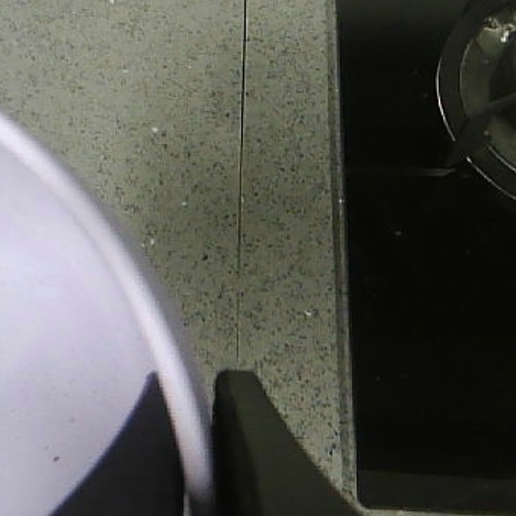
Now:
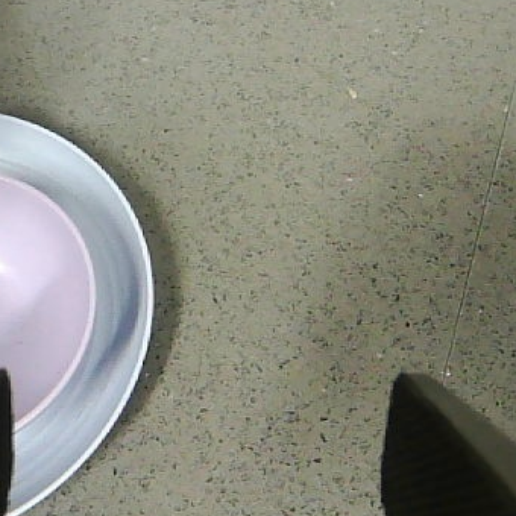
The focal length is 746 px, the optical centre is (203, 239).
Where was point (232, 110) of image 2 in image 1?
[8, 41]
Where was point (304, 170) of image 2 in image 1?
[84, 74]
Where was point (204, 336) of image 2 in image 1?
hidden
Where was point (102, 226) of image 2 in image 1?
out of view
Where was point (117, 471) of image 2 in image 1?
out of view
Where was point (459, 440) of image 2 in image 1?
on the gripper
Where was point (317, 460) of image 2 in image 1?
hidden
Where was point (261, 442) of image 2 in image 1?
hidden
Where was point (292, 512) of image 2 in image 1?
hidden
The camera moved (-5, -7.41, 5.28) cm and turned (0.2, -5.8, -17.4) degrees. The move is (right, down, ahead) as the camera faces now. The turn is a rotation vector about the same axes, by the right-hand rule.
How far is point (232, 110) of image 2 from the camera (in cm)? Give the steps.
In image 1: (8, 41)
Lens distortion: small
Without the rotation = (8, 41) rotated by (-0.2, 5.8, 17.4) degrees = (152, 10)
Parallax in y = 10 - 110 = -100 px
Pixels from centre = 10 - 239 = -229 px
Depth = (focal length * move down - pixels from centre * move ahead) / parallax = (746 * (-7.41) - (-229) * 5.28) / (-100) = (-5527.86 - (-1209.12)) / (-100) = -4318.74 / (-100) = 43.2 cm
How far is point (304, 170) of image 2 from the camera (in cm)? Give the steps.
In image 1: (84, 74)
Lens distortion: small
Without the rotation = (84, 74) rotated by (-0.2, 5.8, 17.4) degrees = (213, 61)
Parallax in y = 61 - 170 = -109 px
Pixels from centre = 61 - 239 = -178 px
Depth = (focal length * move down - pixels from centre * move ahead) / parallax = (746 * (-7.41) - (-178) * 5.28) / (-109) = (-5527.86 - (-939.84)) / (-109) = -4588.02 / (-109) = 42.1 cm
